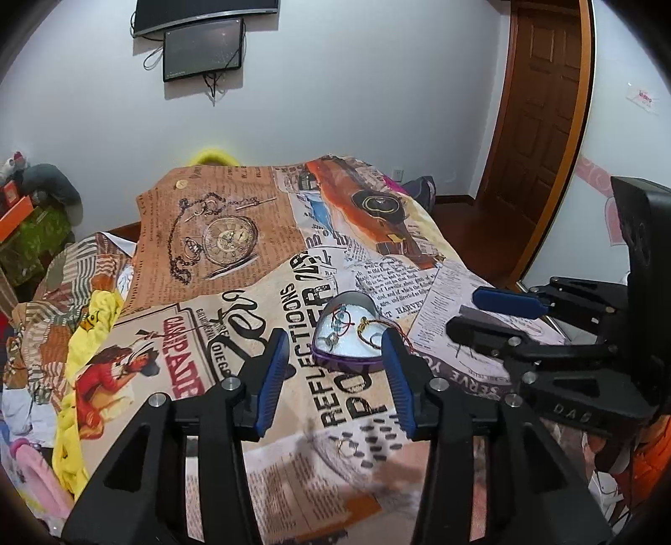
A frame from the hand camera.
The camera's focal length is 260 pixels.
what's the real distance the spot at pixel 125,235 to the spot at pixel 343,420 92.0 cm
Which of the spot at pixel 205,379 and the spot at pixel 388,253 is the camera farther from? the spot at pixel 388,253
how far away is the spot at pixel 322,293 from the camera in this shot 34.4 cm
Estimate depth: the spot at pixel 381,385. 25.7 cm
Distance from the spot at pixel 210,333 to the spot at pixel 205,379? 7.0 cm
